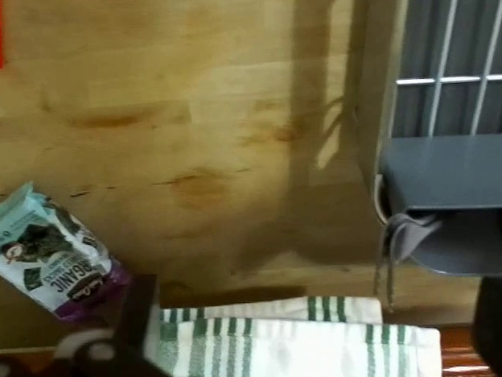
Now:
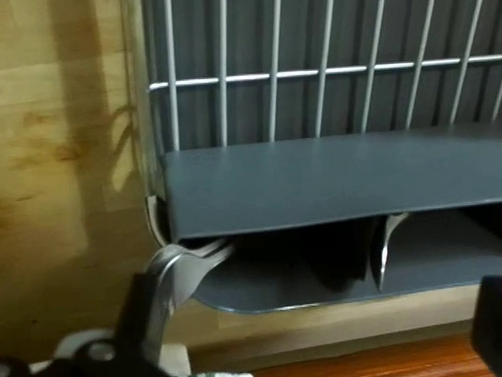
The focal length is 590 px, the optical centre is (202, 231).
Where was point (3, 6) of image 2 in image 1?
[257, 14]
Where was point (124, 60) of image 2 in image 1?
[345, 59]
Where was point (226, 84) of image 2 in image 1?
[441, 84]
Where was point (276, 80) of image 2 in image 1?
[486, 82]
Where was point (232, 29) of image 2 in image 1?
[452, 38]
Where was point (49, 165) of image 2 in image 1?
[268, 144]
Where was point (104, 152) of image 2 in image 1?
[316, 135]
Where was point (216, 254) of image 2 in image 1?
[432, 224]
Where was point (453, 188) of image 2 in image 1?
out of view
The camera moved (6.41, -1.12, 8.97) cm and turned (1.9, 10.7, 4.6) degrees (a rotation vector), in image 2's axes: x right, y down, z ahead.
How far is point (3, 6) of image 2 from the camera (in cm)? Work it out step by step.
Match in image 1: (257, 14)
Lens distortion: small
With the camera's turn undone = (257, 14) rotated by (-1.9, -10.7, -4.6) degrees = (130, 36)
Shift in x = 130 - 3 = 127 px
Pixels from centre = 130 - 202 = -72 px
Depth = (focal length * move right - pixels from centre * move ahead) / shift = (590 * 6.41 - (-72) * 8.97) / 127 = (3781.9 - (-645.84)) / 127 = 4427.74 / 127 = 34.9 cm
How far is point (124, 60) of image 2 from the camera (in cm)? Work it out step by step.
Match in image 1: (345, 59)
Lens distortion: small
With the camera's turn undone = (345, 59) rotated by (-1.9, -10.7, -4.6) degrees = (219, 78)
Shift in x = 219 - 124 = 95 px
Pixels from centre = 219 - 202 = 17 px
Depth = (focal length * move right - pixels from centre * move ahead) / shift = (590 * 6.41 - 17 * 8.97) / 95 = (3781.9 - 152.49) / 95 = 3629.41 / 95 = 38.2 cm
